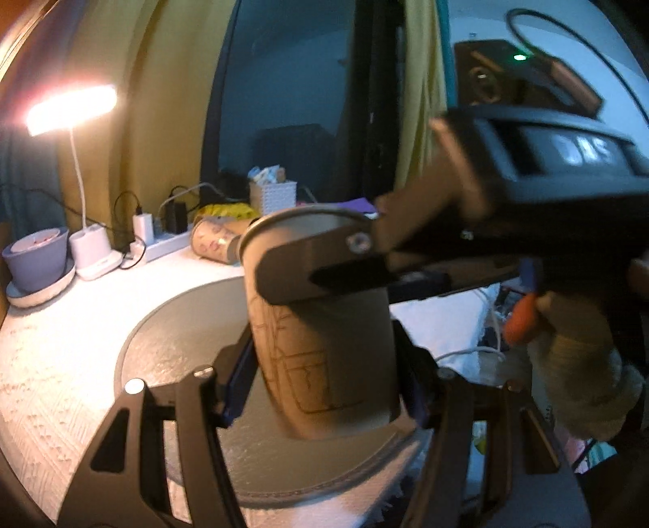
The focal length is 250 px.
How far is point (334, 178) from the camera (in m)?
1.234
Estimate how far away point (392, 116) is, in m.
1.067
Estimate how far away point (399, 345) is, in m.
0.093
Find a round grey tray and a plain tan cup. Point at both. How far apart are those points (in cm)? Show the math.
Round grey tray: pixel (273, 470), depth ~ 11.7 cm
Plain tan cup: pixel (325, 354), depth ~ 7.7 cm
Difference across the image ~ 10.9 cm
Depth difference = 11.7 - 7.7 = 4.0 cm
Distance = sqrt(difference across the image**2 + depth difference**2) = sqrt(10.9**2 + 4.0**2) = 11.6 cm
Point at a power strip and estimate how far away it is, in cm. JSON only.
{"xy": [167, 243], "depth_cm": 43.3}
